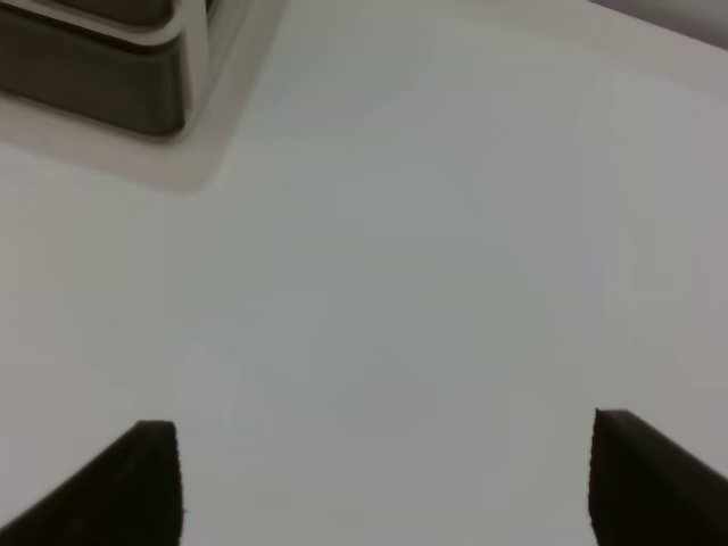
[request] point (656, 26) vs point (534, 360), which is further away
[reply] point (656, 26)
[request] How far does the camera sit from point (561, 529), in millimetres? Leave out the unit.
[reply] 416
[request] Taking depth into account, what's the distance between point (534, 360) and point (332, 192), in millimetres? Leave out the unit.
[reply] 172
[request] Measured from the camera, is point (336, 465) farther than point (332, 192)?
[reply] no
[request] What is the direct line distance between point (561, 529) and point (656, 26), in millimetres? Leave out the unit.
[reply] 422
